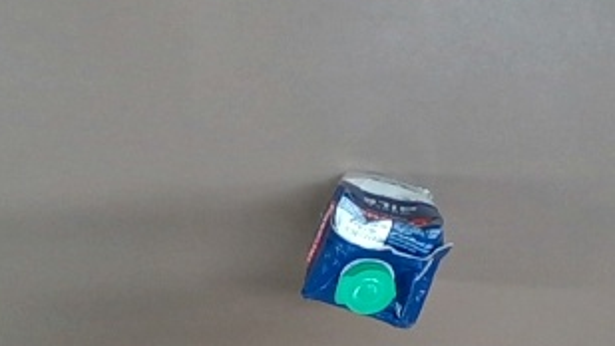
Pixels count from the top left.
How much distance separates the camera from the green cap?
About 44.5 cm.
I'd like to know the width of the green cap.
About 3.4 cm.
